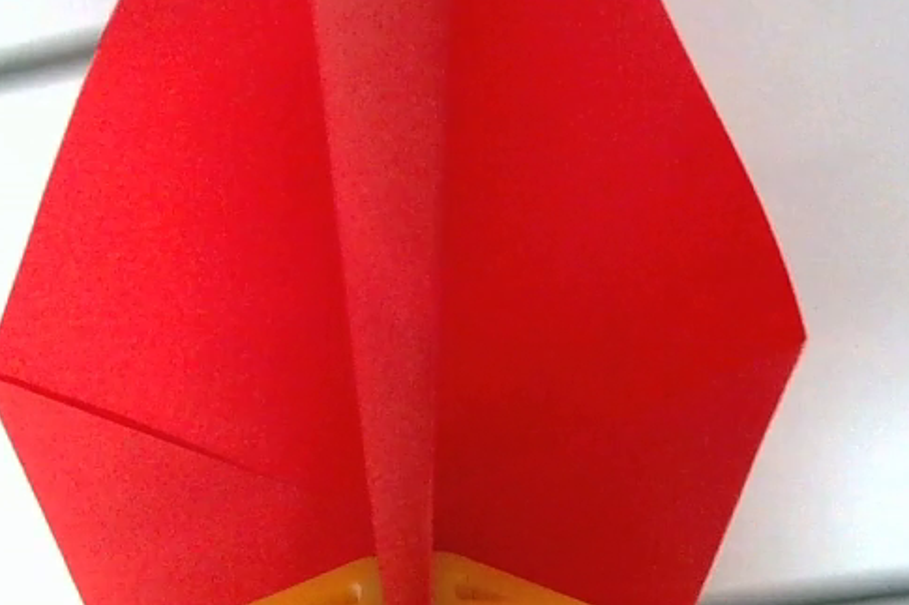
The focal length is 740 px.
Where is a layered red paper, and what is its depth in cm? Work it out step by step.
Pixel: (315, 326)
Opposite edges: (59, 158), (772, 406)
Span in pixels = √((772 - 59)² + (406 - 158)²) = 755 px
Physical span ≈ 10.1 cm
Depth = focal length · physical span / span in pixels = 740 · 10.1 / 755 = 9.9 cm
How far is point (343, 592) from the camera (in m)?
0.078
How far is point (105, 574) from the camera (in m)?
0.101
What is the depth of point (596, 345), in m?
0.095
